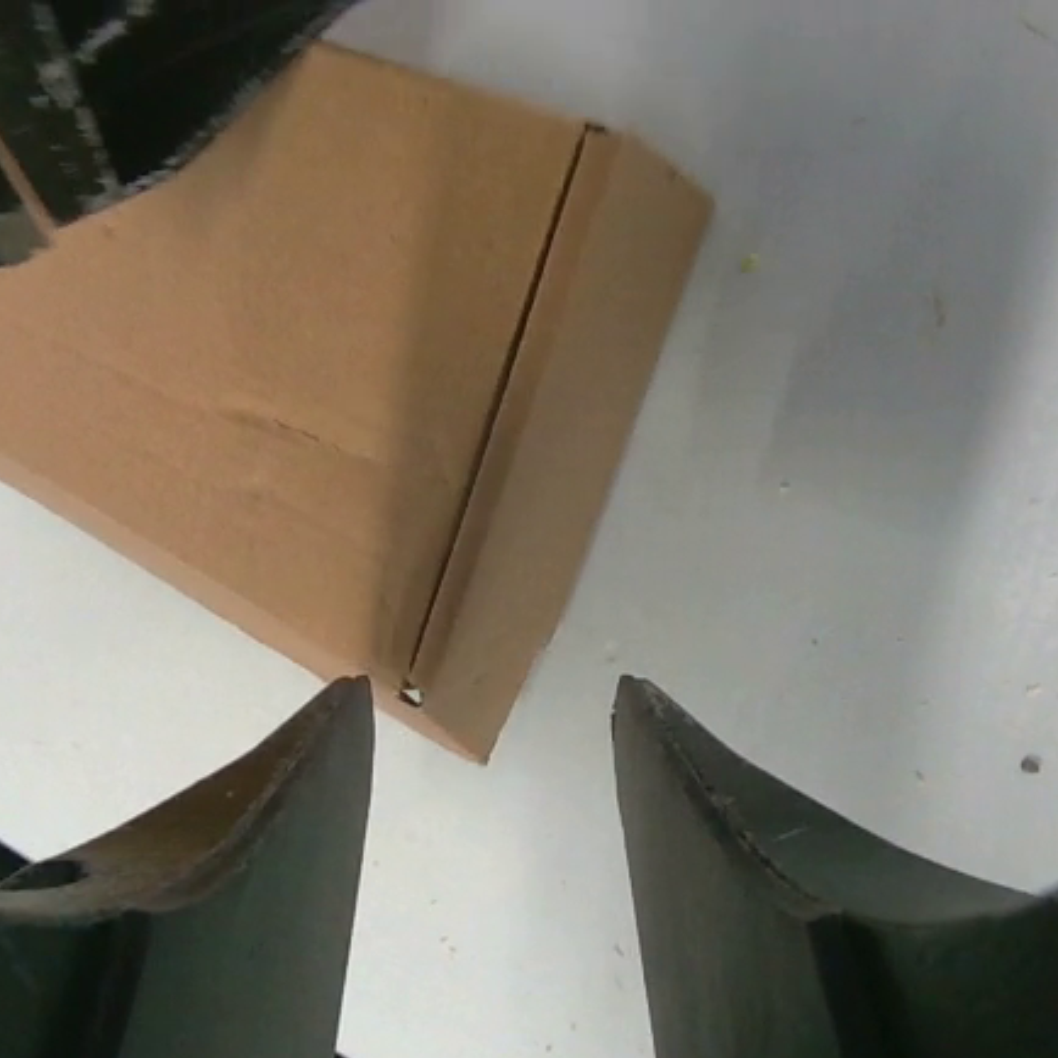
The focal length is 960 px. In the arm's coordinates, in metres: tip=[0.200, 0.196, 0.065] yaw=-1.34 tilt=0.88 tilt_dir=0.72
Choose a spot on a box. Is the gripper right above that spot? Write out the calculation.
Box: pixel (332, 376)
Going straight down, the gripper lands at: (623, 629)
Gap right in the picture ≈ -0.029 m
Gap up in the picture ≈ 0.049 m
Picture right, in the arm's axes = (cos(yaw), sin(yaw)) = (cos(-1.34), sin(-1.34)) = (0.229, -0.973)
Picture up, in the arm's axes = (-sin(yaw), cos(yaw)) = (0.973, 0.229)
Move = gap right * picture right + gap up * picture up = -0.029 * (0.229, -0.973) + 0.049 * (0.973, 0.229) = (0.041, 0.039) m
Goal = tip + move = (0.200, 0.196) + (0.041, 0.039) = (0.241, 0.235) m
Length of the move = sqrt(0.041^2 + 0.039^2) = 0.057 m
Lined up (within 0.02 m)? 0.057 >= 0.02, so no
